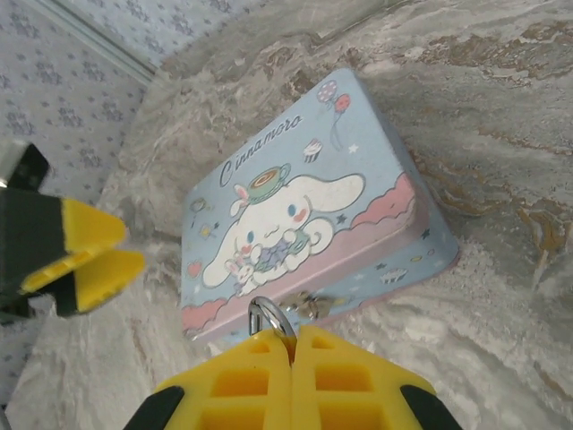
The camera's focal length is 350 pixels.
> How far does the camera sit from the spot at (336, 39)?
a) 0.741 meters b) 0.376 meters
b
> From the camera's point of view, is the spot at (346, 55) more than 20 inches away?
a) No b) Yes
a
